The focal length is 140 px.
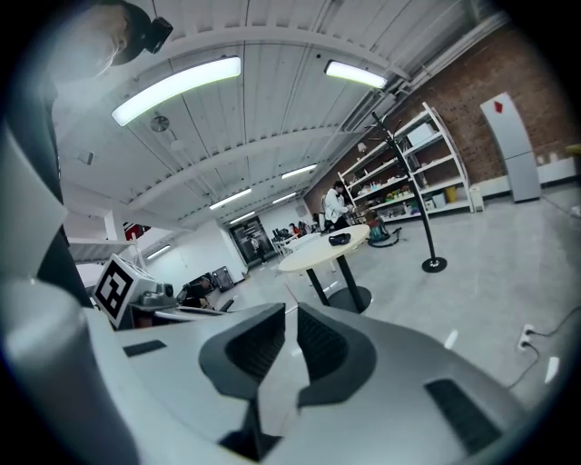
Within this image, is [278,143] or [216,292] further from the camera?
[216,292]

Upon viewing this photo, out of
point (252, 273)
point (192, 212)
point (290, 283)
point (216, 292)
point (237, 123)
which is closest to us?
point (237, 123)

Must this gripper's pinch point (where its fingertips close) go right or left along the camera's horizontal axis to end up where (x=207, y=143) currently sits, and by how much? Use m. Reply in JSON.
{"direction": "left", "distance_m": 1.335}

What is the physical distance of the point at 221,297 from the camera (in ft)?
13.312

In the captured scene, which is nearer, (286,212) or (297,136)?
(297,136)

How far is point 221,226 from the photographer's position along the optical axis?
17.120 ft

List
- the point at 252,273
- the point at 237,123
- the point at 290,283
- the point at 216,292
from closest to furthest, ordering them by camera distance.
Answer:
1. the point at 237,123
2. the point at 290,283
3. the point at 216,292
4. the point at 252,273

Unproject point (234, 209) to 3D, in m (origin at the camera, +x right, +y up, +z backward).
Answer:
(-2.367, 1.093, -5.367)

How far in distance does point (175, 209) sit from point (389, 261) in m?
4.727

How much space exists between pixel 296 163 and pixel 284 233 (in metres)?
2.397

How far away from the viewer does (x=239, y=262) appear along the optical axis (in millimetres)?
5373

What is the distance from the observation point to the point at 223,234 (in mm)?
5122

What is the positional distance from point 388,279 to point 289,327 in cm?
133.0

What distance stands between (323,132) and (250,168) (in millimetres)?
1977

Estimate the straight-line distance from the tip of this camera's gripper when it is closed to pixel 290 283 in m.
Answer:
2.965

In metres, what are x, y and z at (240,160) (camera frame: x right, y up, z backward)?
(-1.115, 1.625, -2.632)

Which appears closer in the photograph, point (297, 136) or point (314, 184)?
point (297, 136)

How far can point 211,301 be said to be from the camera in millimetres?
3512

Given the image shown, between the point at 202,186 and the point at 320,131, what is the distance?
3.014 m

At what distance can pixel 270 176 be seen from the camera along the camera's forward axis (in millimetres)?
4192

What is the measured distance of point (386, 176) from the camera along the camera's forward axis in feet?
10.124

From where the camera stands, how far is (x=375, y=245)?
2.428 meters

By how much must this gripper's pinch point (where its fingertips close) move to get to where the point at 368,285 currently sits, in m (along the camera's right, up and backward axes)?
(0.931, -0.552, -1.386)

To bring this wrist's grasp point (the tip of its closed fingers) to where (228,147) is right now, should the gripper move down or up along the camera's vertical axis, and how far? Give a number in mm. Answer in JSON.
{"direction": "up", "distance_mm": 1645}

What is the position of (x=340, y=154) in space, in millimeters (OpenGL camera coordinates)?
(1659, 2755, -4129)

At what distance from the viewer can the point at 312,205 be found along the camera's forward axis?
18.632 feet

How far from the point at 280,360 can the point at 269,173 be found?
4267 mm
